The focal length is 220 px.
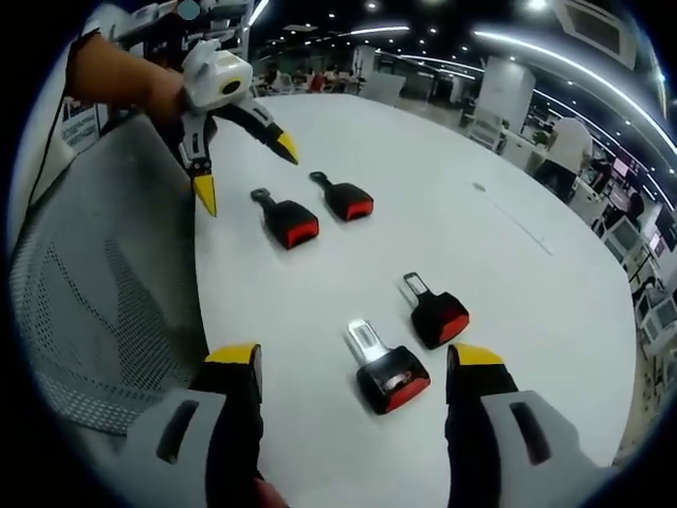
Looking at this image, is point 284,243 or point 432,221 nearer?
point 284,243

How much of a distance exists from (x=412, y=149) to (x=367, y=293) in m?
0.545

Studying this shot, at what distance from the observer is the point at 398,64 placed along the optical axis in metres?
4.362

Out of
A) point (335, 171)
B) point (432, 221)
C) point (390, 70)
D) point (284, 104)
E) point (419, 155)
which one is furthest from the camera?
point (390, 70)

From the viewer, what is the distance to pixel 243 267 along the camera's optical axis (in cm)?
25.0

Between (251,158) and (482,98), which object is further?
(482,98)

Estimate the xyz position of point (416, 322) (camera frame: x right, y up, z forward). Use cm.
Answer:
(7.2, -7.0, 21.3)

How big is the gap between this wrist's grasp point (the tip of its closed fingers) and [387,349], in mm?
85

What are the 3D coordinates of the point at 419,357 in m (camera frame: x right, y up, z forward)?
(0.072, -0.102, 0.196)

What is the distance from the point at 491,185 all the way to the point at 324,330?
64.3 centimetres

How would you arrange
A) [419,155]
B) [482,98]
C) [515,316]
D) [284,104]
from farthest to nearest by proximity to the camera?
[482,98]
[284,104]
[419,155]
[515,316]

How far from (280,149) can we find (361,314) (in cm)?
21.1

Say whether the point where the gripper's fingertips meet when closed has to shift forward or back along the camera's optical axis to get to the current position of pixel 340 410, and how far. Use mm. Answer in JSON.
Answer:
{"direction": "forward", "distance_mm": 29}

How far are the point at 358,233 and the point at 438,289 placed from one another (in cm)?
13.5

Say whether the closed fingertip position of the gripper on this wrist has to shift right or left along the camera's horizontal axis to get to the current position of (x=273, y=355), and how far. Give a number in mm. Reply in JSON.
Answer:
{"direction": "left", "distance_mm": 70}

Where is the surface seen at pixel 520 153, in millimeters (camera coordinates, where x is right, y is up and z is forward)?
(2435, 1380, 2180)

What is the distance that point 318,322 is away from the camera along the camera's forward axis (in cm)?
21.4

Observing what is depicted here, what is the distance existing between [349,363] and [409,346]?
0.063 meters

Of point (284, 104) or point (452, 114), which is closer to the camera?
point (284, 104)

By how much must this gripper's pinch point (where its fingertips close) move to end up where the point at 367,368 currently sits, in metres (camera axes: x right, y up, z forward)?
(0.014, -0.032, 0.039)

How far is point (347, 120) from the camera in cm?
79.4

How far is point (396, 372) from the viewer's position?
158 mm

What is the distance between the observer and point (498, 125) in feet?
7.690

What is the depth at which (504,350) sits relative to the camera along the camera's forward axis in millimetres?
201

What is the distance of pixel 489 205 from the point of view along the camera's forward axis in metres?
0.460

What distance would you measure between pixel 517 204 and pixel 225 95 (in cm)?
72.0

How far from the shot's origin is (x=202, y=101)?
157 mm
